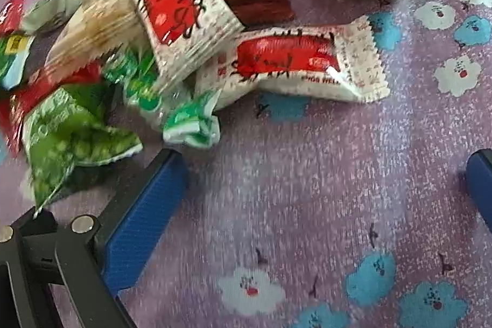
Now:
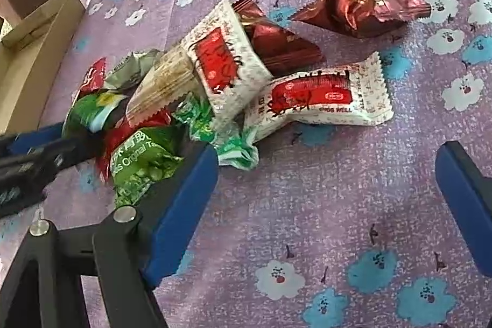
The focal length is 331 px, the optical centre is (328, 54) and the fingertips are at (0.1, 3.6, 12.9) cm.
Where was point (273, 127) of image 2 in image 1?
[237, 94]
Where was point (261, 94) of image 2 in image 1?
[223, 51]
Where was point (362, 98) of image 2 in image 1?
[348, 69]
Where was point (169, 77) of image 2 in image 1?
[106, 19]
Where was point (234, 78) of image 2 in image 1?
[192, 26]
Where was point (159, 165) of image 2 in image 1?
[86, 137]
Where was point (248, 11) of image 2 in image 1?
out of view
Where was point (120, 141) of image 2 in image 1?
[36, 101]
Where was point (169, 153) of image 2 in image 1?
[99, 122]
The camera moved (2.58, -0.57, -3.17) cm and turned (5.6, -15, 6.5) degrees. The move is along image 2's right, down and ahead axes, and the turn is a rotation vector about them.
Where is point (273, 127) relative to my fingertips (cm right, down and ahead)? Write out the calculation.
Match in image 1: (237, 94)
Lens distortion: small
Without the rotation = (237, 94) rotated by (-5.6, 15, -6.5) degrees = (332, 131)
Parallax in x = 332 - 273 = 59 px
Pixels from centre = 332 - 328 = 4 px
Depth = (focal length * move right - pixels from centre * move ahead) / parallax = (331 * 2.58 - 4 * (-3.17)) / 59 = (853.98 - (-12.68)) / 59 = 866.66 / 59 = 14.7 cm
Right of the camera = (x - centre x) * depth / focal length = (273 - 328) * 14.7 / 331 = -2.4 cm
Down from the camera = (y - centre y) * depth / focal length = (127 - 54) * 14.7 / 331 = 3.2 cm
From the fingertips = (right, down, depth) - fingertips = (-2.4, 3.2, 14.7) - (0.1, 3.6, 12.9) = (-2.5, -0.4, 1.8) cm
If I closed now, would that point be between the fingertips? no
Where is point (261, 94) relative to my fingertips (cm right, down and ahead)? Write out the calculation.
Match in image 1: (223, 51)
Lens distortion: small
Without the rotation = (223, 51) rotated by (-5.6, 15, -6.5) degrees = (315, 90)
Parallax in x = 315 - 261 = 54 px
Pixels from centre = 315 - 328 = -13 px
Depth = (focal length * move right - pixels from centre * move ahead) / parallax = (331 * 2.58 - (-13) * (-3.17)) / 54 = (853.98 - 41.21) / 54 = 812.77 / 54 = 15.1 cm
Right of the camera = (x - centre x) * depth / focal length = (261 - 328) * 15.1 / 331 = -3.1 cm
Down from the camera = (y - centre y) * depth / focal length = (94 - 54) * 15.1 / 331 = 1.8 cm
From the fingertips = (right, down, depth) - fingertips = (-3.1, 1.8, 15.1) - (0.1, 3.6, 12.9) = (-3.2, -1.8, 2.2) cm
If I closed now, would that point be between the fingertips? no
